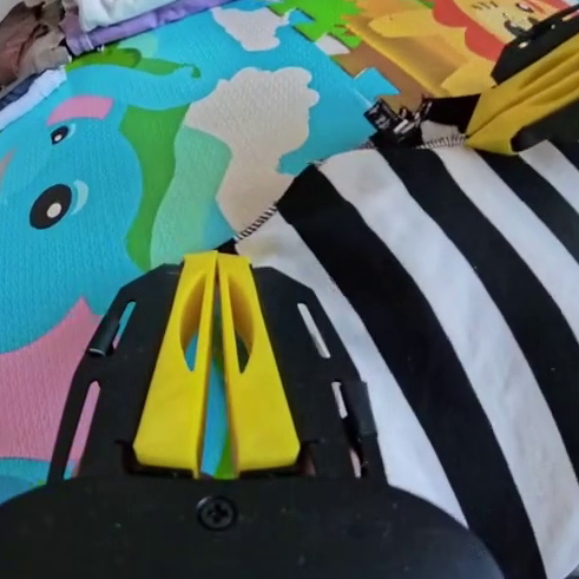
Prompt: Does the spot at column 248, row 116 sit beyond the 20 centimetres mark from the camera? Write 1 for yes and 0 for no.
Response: 1

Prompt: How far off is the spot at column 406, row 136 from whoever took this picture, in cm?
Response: ~21.5 centimetres.

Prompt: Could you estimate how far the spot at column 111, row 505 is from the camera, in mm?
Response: ~45 millimetres.

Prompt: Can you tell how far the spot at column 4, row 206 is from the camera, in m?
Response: ~0.272 metres.

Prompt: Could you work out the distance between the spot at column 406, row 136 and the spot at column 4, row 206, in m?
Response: ~0.407 metres.

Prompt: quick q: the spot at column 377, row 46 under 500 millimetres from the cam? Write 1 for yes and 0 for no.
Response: 1

